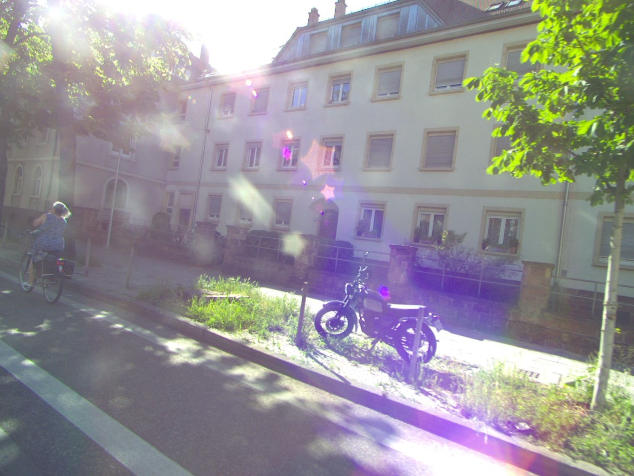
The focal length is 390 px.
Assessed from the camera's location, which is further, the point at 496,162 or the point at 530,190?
the point at 530,190

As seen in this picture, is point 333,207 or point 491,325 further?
point 333,207

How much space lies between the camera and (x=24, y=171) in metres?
25.4

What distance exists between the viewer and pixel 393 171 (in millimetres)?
16659

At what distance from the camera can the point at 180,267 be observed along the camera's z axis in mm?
14070

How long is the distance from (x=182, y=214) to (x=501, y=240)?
1931cm

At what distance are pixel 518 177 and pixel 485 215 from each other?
9540 mm

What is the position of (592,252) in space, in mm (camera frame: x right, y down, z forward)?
(8864, 437, 12076)

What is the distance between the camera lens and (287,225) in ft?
66.8

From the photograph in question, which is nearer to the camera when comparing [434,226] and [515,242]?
[515,242]

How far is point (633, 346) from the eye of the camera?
6680 mm

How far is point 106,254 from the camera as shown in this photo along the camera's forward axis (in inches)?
613

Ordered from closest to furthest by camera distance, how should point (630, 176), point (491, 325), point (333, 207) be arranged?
point (630, 176)
point (491, 325)
point (333, 207)

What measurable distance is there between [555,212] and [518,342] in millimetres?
7077

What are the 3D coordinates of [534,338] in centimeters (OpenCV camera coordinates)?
(438, 194, 760)

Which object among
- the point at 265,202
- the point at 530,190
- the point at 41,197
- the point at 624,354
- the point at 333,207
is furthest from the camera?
the point at 41,197

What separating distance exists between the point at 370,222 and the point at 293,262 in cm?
622

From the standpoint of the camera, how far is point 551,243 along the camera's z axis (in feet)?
41.9

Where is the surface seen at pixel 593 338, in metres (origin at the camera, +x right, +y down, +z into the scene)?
(5.19, 1.81, 7.02)

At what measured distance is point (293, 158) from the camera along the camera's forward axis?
20712 mm

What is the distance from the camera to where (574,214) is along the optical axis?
40.8ft

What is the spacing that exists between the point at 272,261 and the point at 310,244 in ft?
6.65

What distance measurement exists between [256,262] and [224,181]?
12003mm
